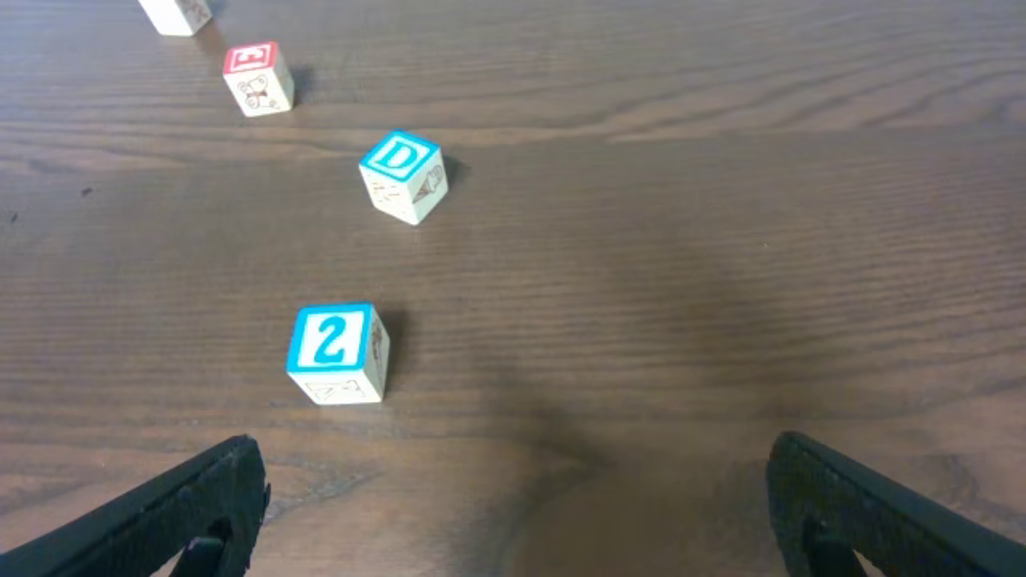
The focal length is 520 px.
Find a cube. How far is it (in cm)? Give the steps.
Pixel: (258, 77)
Endpoints: (252, 46), (264, 113)
Span in pixels = √((264 - 252)² + (113 - 46)²) = 68 px
Physical span ≈ 4.0 cm
Depth = focal length · physical span / span in pixels = 520 · 4.0 / 68 = 30.6 cm
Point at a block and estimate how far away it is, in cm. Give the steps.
Pixel: (340, 337)
Endpoints: (338, 305), (338, 404)
Span in pixels = 404 - 305 = 99 px
Physical span ≈ 4.1 cm
Depth = focal length · physical span / span in pixels = 520 · 4.1 / 99 = 21.5 cm
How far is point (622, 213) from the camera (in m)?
0.26
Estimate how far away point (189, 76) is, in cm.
35.9
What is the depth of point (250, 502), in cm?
9.4
